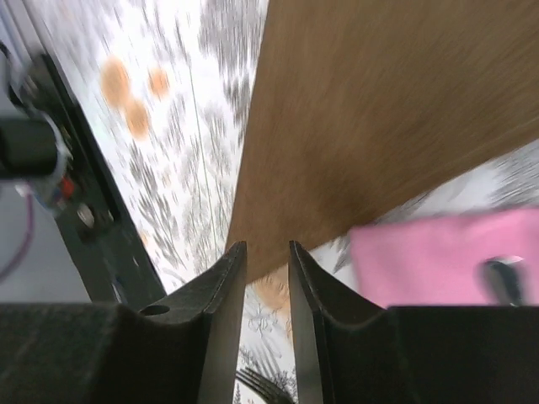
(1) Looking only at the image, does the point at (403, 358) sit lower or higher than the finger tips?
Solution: lower
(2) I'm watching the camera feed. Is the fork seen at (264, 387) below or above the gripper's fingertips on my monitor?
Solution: below
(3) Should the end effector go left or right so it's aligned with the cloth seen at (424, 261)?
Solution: right
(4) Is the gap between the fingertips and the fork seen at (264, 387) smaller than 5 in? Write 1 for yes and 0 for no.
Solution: 0
